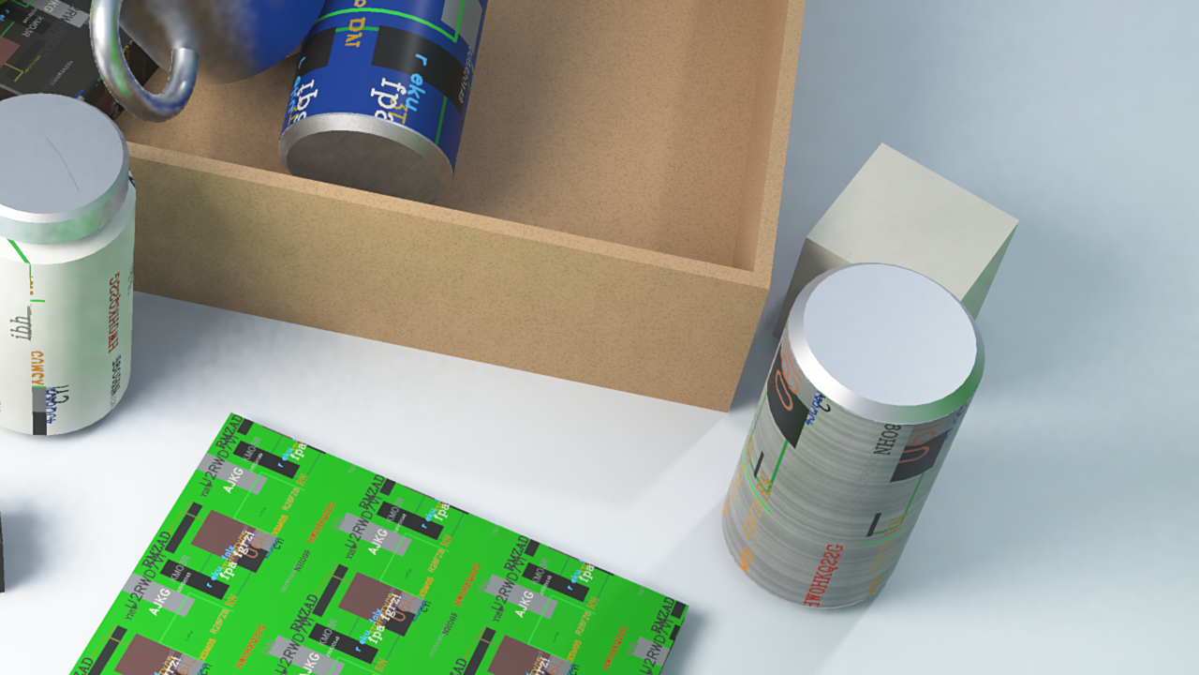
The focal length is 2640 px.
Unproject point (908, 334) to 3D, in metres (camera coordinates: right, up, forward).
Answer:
(0.101, 0.001, 0.864)

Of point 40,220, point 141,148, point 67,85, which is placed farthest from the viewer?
point 67,85

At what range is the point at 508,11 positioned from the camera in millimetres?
1090

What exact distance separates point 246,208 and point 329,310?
0.058 meters

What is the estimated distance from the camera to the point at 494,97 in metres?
1.060

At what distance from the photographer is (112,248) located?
0.864 metres

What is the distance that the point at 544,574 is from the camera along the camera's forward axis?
920 mm

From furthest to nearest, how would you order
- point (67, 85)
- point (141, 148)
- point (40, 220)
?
point (67, 85) > point (141, 148) > point (40, 220)

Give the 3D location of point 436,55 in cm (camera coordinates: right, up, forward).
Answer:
(-6.0, 10.4, 97.9)

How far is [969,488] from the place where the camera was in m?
0.983

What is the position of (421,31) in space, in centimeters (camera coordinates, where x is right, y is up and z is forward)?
(-6.6, 11.3, 97.9)

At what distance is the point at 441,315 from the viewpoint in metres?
0.964

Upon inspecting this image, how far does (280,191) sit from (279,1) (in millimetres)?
80

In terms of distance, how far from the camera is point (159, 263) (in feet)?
3.160

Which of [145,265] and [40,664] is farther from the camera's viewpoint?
[145,265]

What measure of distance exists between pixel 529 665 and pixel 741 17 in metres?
0.336

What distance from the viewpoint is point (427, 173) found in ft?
3.207

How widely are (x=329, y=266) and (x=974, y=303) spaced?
0.245 metres

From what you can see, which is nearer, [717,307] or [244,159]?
[717,307]

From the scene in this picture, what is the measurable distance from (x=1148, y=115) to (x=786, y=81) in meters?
0.206

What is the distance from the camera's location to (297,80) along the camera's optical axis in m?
0.983

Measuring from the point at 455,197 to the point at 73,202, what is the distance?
21.5cm
